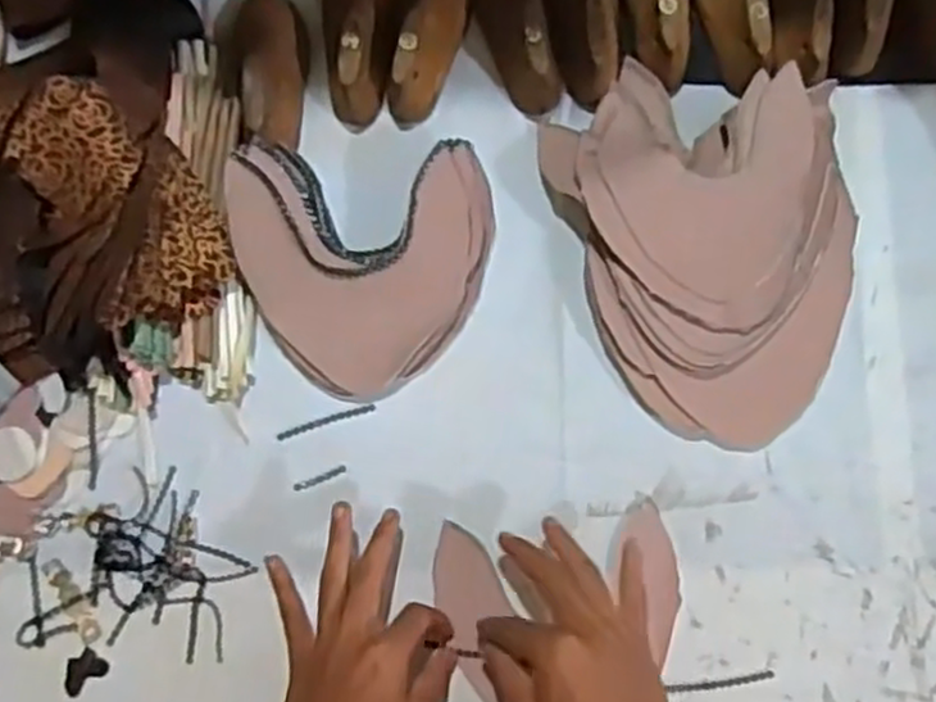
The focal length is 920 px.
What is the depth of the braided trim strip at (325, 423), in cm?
64.6
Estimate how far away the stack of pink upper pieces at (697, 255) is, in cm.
64.7
